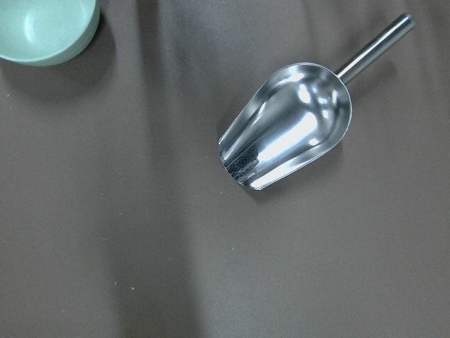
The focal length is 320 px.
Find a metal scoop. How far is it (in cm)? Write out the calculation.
Location: (288, 126)
Edges: (290, 65), (349, 124)
Apparent size = √((349 - 290)² + (124 - 65)²) = 83 px
Actual size ≈ 8.4 cm
Depth = focal length · actual size / apparent size = 320 · 8.4 / 83 = 32.4 cm
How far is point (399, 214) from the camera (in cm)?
35.7
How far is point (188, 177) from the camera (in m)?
0.362
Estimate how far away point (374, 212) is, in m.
0.358
